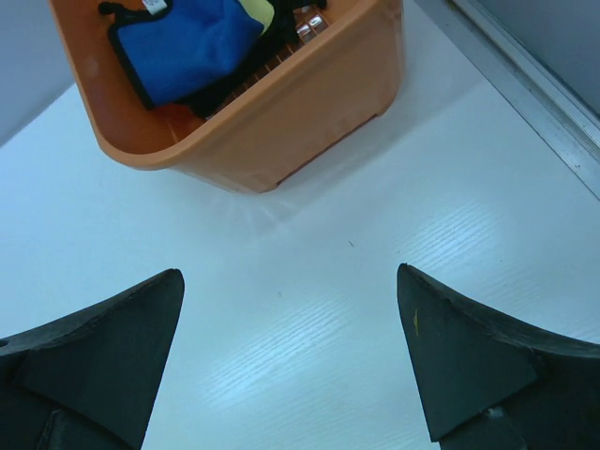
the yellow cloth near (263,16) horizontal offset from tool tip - left: 3.4 cm
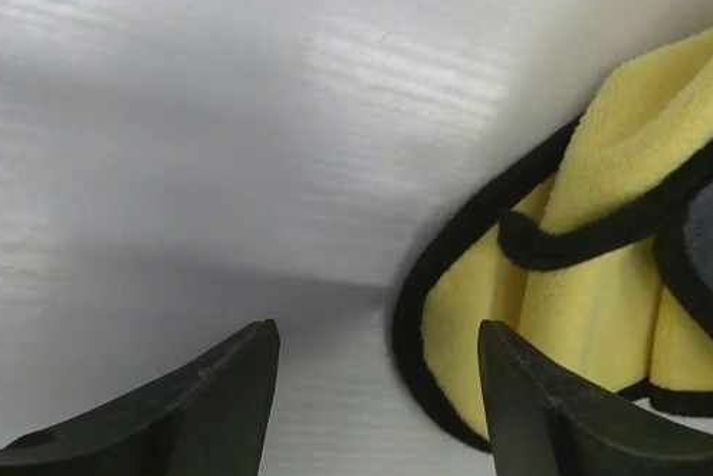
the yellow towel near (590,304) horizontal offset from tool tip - right: 6.1 cm
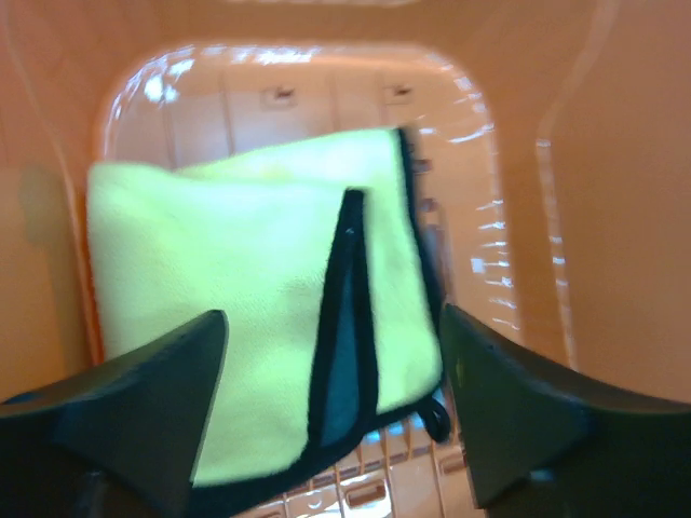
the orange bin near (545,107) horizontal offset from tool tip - right: 11.8 cm
